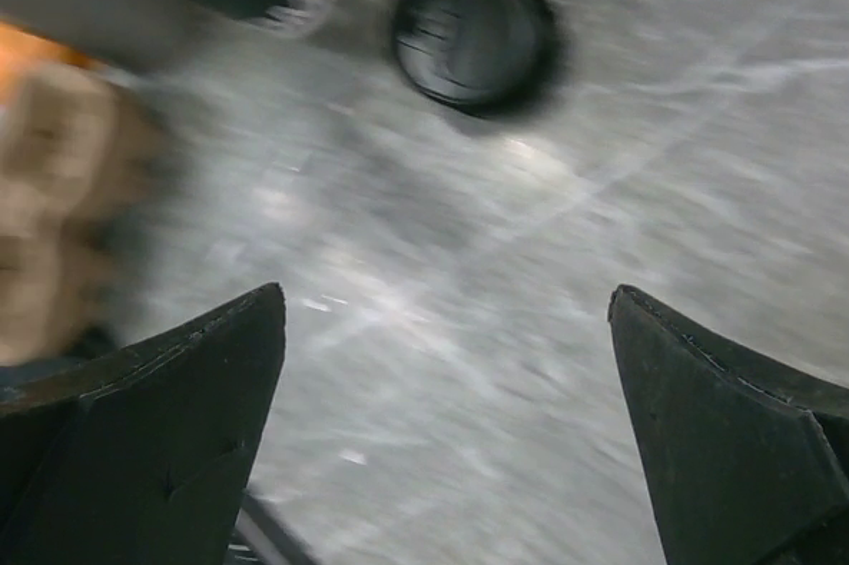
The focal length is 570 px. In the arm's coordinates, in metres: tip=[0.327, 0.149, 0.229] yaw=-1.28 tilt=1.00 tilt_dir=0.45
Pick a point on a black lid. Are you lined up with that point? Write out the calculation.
Black lid: pixel (473, 33)
Going straight down, the gripper lands at: (545, 291)
Error right in the image ~ -0.038 m
Error up in the image ~ 0.160 m
Image right, in the arm's axes = (cos(yaw), sin(yaw)) = (cos(-1.28), sin(-1.28)) = (0.287, -0.958)
Image up, in the arm's axes = (-sin(yaw), cos(yaw)) = (0.958, 0.287)
Move = error right * image right + error up * image up = -0.038 * (0.287, -0.958) + 0.160 * (0.958, 0.287) = (0.142, 0.082) m
New position = tip + move = (0.327, 0.149) + (0.142, 0.082) = (0.469, 0.231) m
Length of the move = sqrt(0.142**2 + 0.082**2) = 0.164 m
Lined up (within 0.02 m)? 0.164 >= 0.02, so no
